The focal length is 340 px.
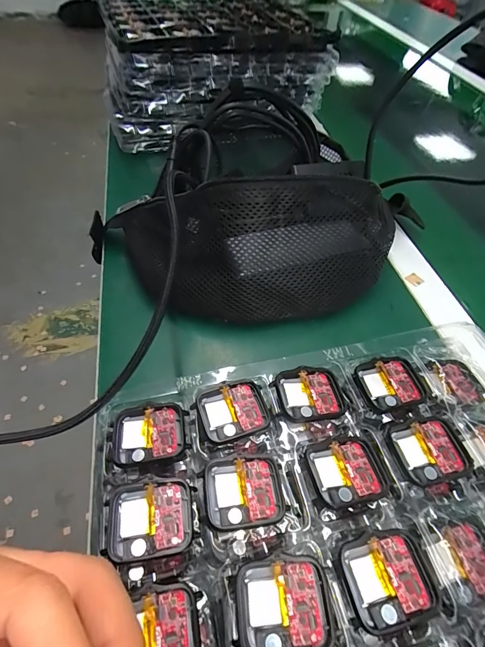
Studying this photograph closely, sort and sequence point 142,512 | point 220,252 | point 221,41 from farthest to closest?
1. point 221,41
2. point 220,252
3. point 142,512

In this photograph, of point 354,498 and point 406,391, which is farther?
point 406,391

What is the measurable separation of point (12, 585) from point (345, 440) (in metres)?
0.174

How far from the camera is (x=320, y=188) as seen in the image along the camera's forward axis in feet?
0.901

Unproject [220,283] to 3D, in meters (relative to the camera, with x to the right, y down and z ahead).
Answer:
(-0.018, -0.034, 0.283)

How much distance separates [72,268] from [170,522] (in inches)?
49.22

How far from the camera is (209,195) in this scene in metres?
0.275

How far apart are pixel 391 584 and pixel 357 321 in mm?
205

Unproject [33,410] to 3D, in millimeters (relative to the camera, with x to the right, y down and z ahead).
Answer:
(-591, 246, 961)

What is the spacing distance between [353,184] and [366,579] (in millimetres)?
270

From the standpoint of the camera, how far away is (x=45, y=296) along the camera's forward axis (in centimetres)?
121.2

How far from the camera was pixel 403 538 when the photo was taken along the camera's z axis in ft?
0.593

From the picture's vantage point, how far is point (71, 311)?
1159mm

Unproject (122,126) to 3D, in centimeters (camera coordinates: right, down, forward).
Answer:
(-15.8, -25.8, 44.6)

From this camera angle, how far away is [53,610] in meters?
0.110

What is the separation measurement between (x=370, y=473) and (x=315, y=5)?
1.632 metres

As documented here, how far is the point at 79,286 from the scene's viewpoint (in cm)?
122.6

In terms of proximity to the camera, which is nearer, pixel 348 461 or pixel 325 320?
pixel 348 461

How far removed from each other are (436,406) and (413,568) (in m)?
0.100

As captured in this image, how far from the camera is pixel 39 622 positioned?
0.351 ft

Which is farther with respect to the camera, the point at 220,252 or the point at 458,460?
the point at 220,252

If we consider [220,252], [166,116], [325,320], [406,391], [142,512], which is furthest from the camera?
[166,116]

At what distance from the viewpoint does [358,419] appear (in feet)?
0.754
